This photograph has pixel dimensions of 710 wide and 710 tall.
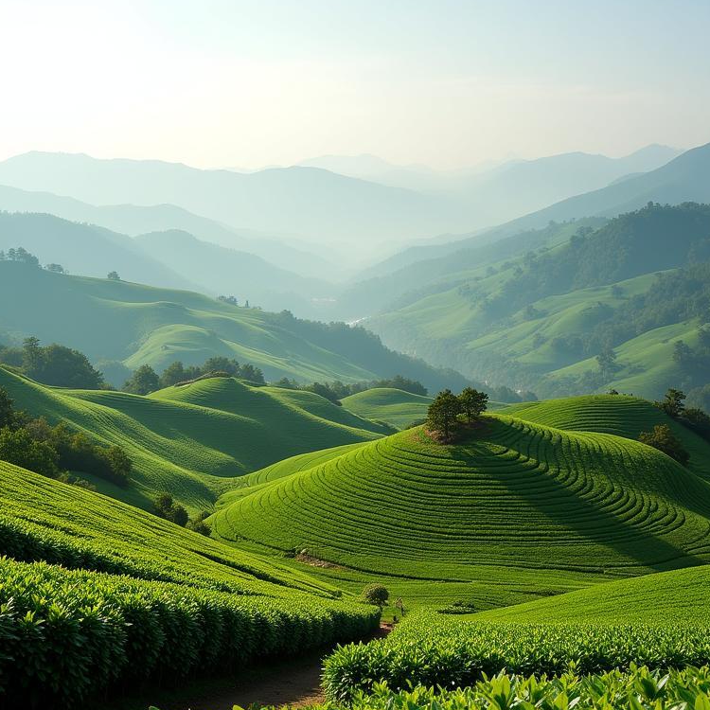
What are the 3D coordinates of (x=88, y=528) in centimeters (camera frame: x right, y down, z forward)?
(-1072, 703, 2844)

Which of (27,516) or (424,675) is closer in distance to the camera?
(424,675)

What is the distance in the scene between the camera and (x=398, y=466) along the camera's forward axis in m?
76.7

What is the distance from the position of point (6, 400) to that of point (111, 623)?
7531cm

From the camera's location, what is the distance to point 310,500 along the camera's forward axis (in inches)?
2990

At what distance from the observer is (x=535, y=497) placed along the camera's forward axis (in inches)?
2778

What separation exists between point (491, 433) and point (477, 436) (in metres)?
2.06

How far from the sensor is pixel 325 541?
6726 cm

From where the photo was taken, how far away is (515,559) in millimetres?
63001

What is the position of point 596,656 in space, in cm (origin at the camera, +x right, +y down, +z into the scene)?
(467, 584, 1357)

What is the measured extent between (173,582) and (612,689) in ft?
61.7

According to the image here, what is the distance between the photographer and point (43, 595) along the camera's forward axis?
1093 centimetres

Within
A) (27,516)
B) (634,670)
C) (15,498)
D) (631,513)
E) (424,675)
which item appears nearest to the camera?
(634,670)

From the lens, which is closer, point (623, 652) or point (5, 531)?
point (623, 652)

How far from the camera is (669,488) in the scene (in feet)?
251

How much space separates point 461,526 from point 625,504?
59.0 feet

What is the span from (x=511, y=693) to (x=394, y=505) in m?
67.2

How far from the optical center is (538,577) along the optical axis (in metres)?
59.0

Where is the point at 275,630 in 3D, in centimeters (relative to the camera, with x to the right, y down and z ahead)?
(-239, 829, 2106)

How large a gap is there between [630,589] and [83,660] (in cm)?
3180

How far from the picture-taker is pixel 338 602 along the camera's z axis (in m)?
37.4

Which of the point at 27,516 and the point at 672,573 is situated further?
the point at 672,573

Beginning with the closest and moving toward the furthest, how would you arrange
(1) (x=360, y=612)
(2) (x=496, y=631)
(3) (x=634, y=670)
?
(3) (x=634, y=670) → (2) (x=496, y=631) → (1) (x=360, y=612)
